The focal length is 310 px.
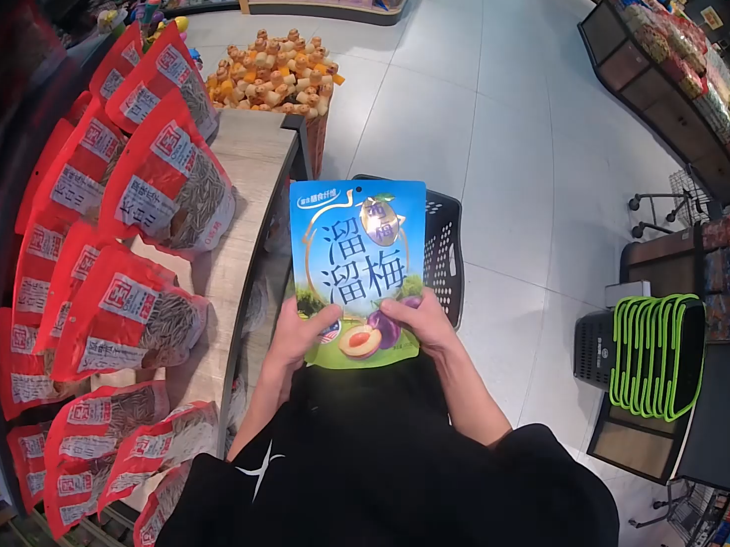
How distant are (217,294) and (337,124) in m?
1.42

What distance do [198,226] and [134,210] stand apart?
15.5cm

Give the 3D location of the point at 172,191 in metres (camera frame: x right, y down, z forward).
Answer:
(-0.289, -0.126, 0.383)

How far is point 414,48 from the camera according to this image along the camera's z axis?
5.930ft

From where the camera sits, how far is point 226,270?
54.3cm

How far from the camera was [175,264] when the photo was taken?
53.7 centimetres

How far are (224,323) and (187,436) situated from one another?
220 millimetres

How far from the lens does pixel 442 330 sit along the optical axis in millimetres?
384

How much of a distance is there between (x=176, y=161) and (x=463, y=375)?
0.51m

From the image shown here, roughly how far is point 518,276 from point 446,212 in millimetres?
774

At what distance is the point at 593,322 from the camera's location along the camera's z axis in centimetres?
134.9

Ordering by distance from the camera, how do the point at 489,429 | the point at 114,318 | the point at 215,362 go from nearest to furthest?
the point at 114,318, the point at 489,429, the point at 215,362

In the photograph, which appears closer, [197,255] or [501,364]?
[197,255]

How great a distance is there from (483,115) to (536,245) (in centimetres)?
94.0

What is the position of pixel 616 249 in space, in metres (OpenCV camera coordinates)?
(1.856, -0.213, 1.709)

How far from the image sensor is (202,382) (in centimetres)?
50.6

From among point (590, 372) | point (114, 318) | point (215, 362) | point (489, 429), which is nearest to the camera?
point (114, 318)

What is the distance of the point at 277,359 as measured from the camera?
37.2 cm

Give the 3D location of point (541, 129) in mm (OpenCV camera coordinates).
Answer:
(1295, -1110, 1835)

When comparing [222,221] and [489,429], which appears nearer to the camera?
[489,429]

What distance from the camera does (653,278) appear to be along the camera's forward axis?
1.31 metres

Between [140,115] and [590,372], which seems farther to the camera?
[590,372]

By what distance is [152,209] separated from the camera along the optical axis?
0.36m
